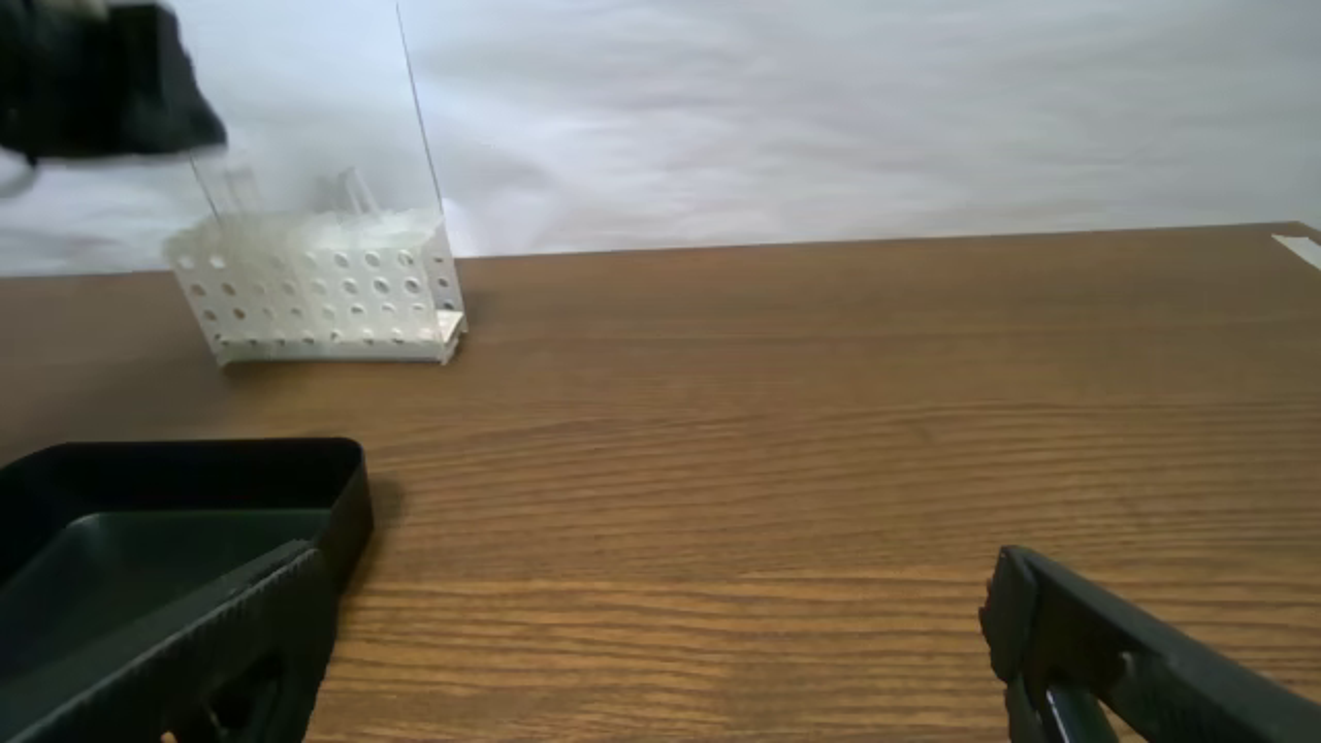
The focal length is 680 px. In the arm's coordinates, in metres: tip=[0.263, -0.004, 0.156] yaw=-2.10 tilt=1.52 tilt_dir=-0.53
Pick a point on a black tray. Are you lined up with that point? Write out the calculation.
Black tray: at (180, 545)
Going straight down, the gripper lands: below the image
Offset right in the image ≈ -0.254 m
Offset up in the image ≈ 0.172 m
Image right, in the arm's axes = (cos(yaw), sin(yaw)) = (cos(-2.10), sin(-2.10)) = (-0.505, -0.863)
Image up, in the arm's axes = (-sin(yaw), cos(yaw)) = (0.863, -0.505)
Move = offset right * image right + offset up * image up = -0.254 * (-0.505, -0.863) + 0.172 * (0.863, -0.505) = (0.277, 0.132) m
Goal = tip + move = (0.263, -0.004) + (0.277, 0.132) = (0.540, 0.128) m
Distance to move = sqrt(0.277^2 + 0.132^2) = 0.307 m
Lined up (within 0.02 m)? 0.307 >= 0.02, so no
